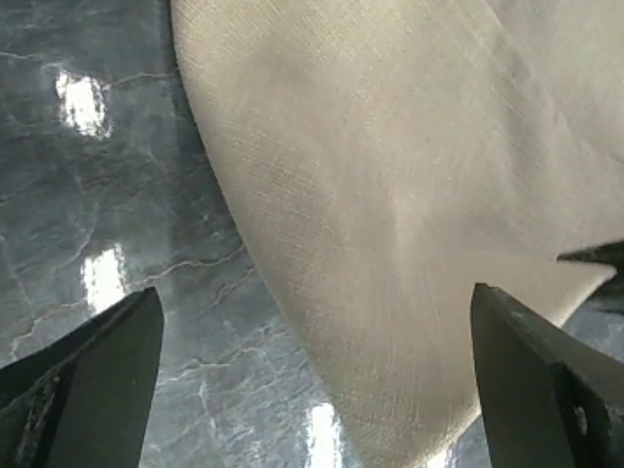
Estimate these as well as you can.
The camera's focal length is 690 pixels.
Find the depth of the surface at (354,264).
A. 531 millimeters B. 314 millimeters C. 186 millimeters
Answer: C. 186 millimeters
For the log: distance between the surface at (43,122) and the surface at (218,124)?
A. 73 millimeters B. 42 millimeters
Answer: B. 42 millimeters
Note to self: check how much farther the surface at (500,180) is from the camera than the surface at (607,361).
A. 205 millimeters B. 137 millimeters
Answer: B. 137 millimeters
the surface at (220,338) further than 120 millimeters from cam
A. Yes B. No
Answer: A. Yes
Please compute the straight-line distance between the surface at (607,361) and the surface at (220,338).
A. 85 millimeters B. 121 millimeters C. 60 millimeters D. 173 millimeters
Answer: B. 121 millimeters
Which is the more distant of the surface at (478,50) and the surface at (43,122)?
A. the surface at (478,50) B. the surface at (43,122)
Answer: A. the surface at (478,50)
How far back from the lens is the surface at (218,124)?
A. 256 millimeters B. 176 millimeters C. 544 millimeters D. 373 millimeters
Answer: B. 176 millimeters
